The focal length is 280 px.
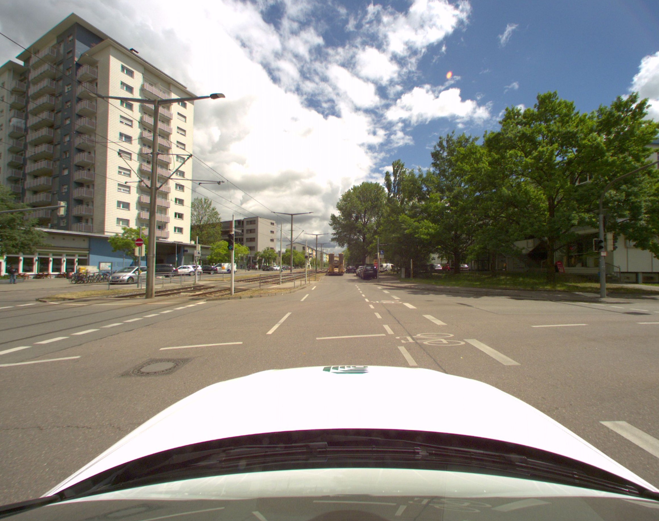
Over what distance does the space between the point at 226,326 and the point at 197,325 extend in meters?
0.84

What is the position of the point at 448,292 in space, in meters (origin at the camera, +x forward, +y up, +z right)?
(15.90, -1.83, 7.00)

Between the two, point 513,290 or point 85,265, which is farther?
point 85,265

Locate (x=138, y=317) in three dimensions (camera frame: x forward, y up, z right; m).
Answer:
(8.88, -1.75, -5.92)

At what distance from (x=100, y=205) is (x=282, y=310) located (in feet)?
164

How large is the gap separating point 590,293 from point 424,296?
898 cm

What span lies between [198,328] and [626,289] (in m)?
21.5

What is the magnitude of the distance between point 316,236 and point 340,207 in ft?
38.9

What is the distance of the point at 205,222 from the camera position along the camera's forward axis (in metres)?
74.7

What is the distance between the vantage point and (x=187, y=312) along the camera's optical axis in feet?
31.8

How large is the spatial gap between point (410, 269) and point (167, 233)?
4524 centimetres

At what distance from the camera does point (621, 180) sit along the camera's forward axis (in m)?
12.9

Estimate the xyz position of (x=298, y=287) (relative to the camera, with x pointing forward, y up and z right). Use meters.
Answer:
(18.72, -1.80, -2.07)

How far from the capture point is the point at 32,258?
35.2 metres

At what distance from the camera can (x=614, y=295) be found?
13103 millimetres

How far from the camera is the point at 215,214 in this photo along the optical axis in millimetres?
76218

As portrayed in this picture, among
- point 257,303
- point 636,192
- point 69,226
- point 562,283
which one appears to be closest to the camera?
point 257,303

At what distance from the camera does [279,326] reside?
23.1 feet

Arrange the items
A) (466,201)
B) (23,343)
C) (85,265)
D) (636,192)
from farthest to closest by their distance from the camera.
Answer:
(85,265) > (466,201) > (636,192) > (23,343)

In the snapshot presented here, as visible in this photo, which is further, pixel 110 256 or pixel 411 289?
pixel 110 256

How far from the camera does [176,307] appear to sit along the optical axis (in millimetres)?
11023

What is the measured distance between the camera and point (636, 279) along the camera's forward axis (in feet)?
67.4

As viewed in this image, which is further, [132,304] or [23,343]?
[132,304]
